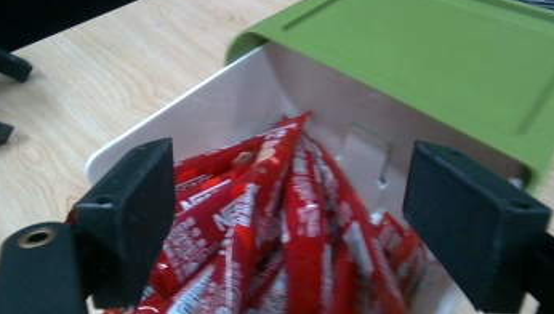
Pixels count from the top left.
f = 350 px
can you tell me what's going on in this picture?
a gripper with two black fingers is held over an open white container full of shiny red packets, with a green lid at the back.
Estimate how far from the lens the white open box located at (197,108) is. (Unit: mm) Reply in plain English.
Its depth is about 174mm.
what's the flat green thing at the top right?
a green plastic lid
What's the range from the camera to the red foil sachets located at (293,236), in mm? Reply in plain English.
The camera is 154mm from the red foil sachets located at (293,236).
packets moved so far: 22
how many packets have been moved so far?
22 packets have been moved so far.
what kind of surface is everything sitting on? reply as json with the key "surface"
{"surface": "light wood-look tabletop"}
